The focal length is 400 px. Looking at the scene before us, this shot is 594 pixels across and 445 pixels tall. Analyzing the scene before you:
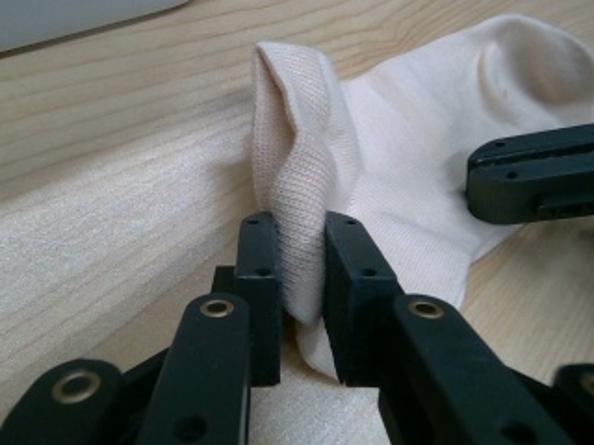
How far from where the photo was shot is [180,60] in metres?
0.13

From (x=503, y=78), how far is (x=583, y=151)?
62mm

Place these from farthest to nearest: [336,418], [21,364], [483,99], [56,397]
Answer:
[483,99] → [336,418] → [21,364] → [56,397]

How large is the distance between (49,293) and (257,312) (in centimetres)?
5.2

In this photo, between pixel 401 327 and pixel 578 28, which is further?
pixel 578 28

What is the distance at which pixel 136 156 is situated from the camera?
0.368 feet

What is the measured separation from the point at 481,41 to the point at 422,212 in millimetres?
107

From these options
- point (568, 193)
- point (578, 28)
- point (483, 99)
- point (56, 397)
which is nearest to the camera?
point (56, 397)

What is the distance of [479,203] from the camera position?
13.8 centimetres

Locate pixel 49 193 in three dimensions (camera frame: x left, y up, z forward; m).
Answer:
(0.064, 0.007, 0.097)

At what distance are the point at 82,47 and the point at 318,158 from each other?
0.09 m

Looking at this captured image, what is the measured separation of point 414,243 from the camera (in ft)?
0.36

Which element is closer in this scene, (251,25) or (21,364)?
(21,364)

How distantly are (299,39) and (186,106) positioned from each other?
6.4 cm

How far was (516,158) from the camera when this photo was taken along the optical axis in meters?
0.14

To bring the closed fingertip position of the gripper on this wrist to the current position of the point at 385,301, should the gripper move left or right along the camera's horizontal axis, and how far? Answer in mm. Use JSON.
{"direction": "right", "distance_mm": 17}

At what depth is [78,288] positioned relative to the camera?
0.300ft

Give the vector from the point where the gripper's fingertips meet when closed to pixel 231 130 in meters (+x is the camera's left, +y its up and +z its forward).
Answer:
(0.020, 0.038, 0.016)

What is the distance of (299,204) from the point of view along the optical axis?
92 millimetres

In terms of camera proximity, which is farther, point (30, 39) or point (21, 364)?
point (30, 39)

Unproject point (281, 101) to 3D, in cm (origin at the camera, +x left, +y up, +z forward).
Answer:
(0.4, 3.0, 9.8)

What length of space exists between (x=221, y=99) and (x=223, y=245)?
2.10 inches

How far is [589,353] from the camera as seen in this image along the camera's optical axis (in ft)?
0.50

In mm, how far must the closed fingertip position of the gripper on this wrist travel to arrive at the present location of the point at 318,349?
31

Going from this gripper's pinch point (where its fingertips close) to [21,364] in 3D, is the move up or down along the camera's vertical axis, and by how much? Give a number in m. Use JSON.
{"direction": "down", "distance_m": 0.023}

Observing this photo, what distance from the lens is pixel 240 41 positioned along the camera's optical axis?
0.15 meters

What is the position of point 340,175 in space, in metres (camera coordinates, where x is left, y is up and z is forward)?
(-0.011, 0.013, 0.111)
